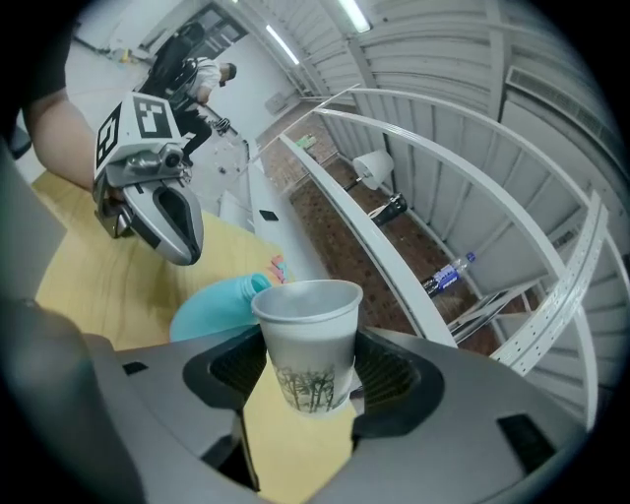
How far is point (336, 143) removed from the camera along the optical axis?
4.538ft

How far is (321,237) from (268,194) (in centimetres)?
59.5

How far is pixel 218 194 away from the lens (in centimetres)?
163.3

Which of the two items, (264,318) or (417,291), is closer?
(264,318)

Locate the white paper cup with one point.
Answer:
[307,336]

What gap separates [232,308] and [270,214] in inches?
35.39

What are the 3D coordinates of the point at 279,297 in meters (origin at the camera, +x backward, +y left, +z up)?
(-0.104, 0.024, -0.032)

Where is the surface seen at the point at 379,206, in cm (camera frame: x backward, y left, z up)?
(-114.3, -56.3, 39.5)

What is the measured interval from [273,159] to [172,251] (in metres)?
3.236

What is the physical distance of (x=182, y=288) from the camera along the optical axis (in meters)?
0.170

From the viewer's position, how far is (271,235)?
78.4 centimetres

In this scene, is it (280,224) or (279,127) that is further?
(279,127)

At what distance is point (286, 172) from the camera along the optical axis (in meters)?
2.148

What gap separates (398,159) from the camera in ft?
2.274

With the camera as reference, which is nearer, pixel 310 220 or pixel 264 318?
pixel 264 318

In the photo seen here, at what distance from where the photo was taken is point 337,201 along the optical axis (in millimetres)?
538

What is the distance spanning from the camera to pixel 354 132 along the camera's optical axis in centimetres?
85.2

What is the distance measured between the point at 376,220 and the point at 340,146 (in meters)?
1.294
